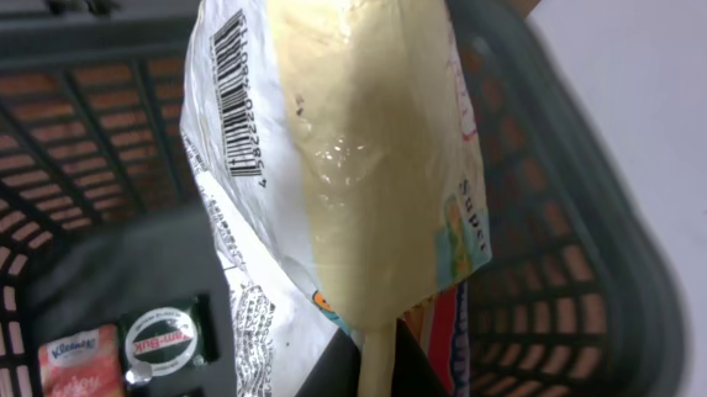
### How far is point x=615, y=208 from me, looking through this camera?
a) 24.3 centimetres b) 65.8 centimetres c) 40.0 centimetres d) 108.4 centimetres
a) 24.3 centimetres

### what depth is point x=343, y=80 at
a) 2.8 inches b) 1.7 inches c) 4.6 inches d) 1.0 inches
a) 2.8 inches

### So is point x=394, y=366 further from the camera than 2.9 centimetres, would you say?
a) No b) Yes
b) Yes

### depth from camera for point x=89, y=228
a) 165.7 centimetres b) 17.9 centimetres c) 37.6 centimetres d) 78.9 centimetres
c) 37.6 centimetres

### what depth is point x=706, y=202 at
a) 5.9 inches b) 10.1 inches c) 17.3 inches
c) 17.3 inches

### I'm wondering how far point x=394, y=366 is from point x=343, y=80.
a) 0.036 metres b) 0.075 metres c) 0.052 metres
c) 0.052 metres

